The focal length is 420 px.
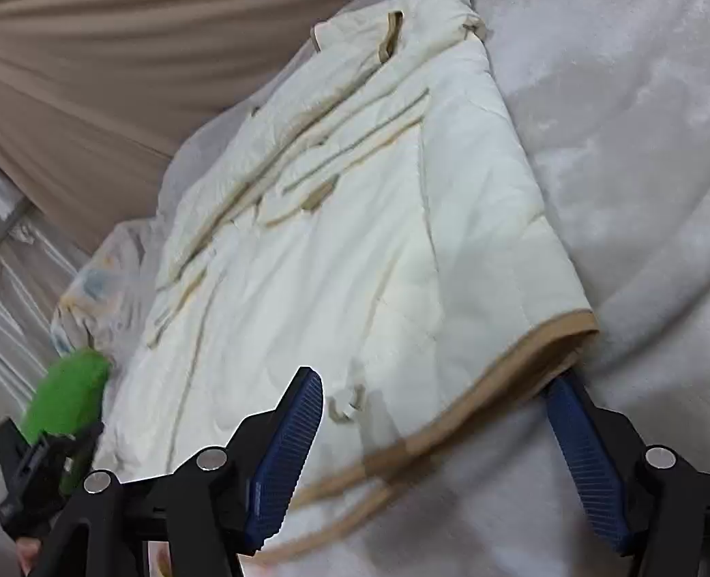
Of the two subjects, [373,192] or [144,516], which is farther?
[373,192]

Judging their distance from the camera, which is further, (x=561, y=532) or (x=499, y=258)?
(x=499, y=258)

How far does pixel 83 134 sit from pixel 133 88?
6.76 inches

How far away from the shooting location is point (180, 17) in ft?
1.831

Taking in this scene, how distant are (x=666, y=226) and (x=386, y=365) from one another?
0.355ft

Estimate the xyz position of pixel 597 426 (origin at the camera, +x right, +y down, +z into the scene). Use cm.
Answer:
(5.1, 3.1, 7.6)

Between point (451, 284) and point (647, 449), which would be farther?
point (451, 284)

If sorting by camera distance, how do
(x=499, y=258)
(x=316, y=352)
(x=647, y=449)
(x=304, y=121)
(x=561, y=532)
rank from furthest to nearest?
(x=304, y=121) > (x=316, y=352) > (x=499, y=258) > (x=561, y=532) > (x=647, y=449)

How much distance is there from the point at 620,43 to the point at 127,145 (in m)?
0.891

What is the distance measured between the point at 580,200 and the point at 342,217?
0.126 metres

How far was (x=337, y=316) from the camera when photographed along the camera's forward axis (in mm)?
183

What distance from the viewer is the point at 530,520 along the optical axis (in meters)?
0.097

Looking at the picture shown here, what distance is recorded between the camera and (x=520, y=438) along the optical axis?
0.112 metres

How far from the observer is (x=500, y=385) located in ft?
0.352

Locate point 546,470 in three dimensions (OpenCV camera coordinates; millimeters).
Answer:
(51, 52, 101)

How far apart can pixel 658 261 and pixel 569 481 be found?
0.230 ft

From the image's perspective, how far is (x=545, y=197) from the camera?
151 millimetres

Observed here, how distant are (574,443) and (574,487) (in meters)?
0.022

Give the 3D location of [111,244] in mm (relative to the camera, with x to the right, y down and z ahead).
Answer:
(-611, -98, 919)

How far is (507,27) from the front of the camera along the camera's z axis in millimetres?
260

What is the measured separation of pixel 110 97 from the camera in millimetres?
670

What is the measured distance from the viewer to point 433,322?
0.473 ft

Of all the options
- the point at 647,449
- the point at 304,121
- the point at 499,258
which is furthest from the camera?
the point at 304,121
